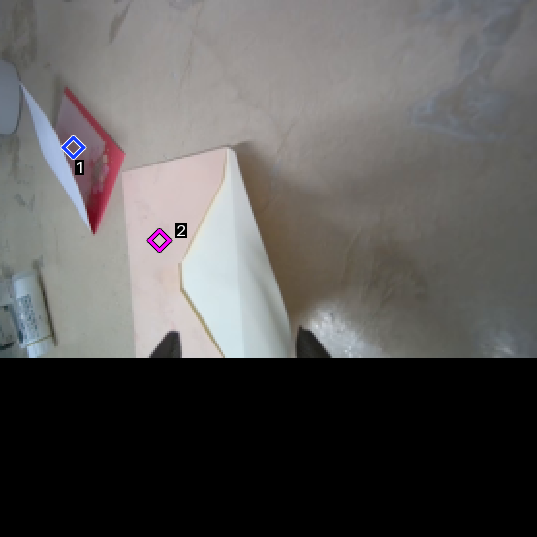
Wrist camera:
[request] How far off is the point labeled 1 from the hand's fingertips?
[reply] About 254 mm
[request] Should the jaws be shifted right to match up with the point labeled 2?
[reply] No
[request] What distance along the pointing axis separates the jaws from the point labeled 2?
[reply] About 97 mm
